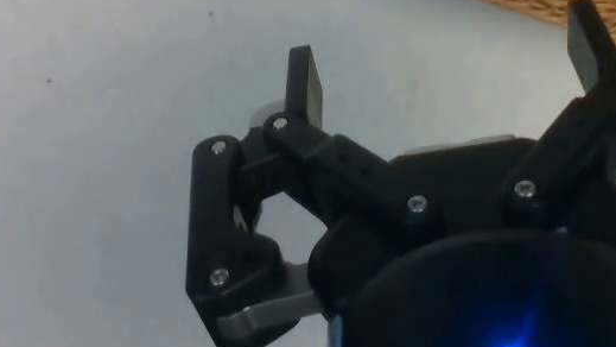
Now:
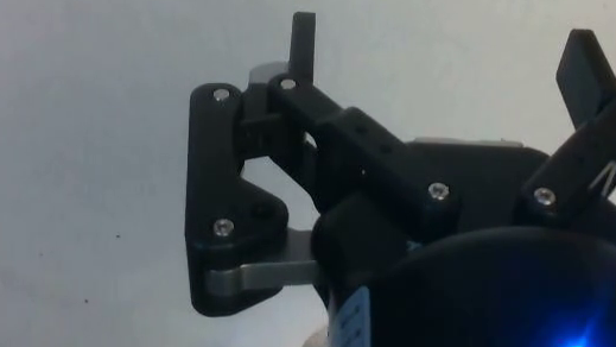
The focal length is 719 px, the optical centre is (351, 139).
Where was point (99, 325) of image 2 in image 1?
out of view
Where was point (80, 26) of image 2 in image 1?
[83, 247]
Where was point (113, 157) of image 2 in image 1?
[150, 345]
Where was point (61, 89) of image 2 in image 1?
[86, 300]
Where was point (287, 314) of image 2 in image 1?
out of view
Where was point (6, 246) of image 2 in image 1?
out of view
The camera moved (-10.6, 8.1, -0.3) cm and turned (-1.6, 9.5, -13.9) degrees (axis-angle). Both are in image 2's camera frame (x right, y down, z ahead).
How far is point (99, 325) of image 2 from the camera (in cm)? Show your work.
Match in image 1: out of view, so can't triangulate
Estimated depth ~ 65.9 cm
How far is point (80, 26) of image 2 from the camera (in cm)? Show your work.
Match in image 1: (83, 247)
Lens distortion: small
With the camera's turn undone = (83, 247) rotated by (1.6, -9.5, 13.9) degrees = (-79, 147)
Shift in x = -79 - 80 = -159 px
Pixels from centre = -79 - 351 = -430 px
Depth = (focal length * move right - pixels from centre * move ahead) / shift = (719 * (-10.6) - (-430) * (-0.3)) / (-159) = (-7621.4 - 129) / (-159) = -7750.4 / (-159) = 48.7 cm
